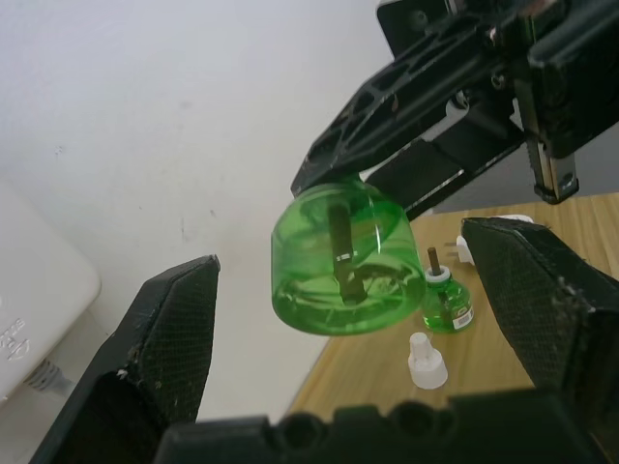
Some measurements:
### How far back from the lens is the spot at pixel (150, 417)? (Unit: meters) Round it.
0.06 m

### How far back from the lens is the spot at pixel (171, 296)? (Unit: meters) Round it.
0.07 m

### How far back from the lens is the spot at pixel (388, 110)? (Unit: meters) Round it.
0.11 m

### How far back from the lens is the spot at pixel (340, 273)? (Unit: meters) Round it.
0.11 m

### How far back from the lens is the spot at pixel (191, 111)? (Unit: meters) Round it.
0.35 m

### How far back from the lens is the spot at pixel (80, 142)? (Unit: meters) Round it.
0.27 m

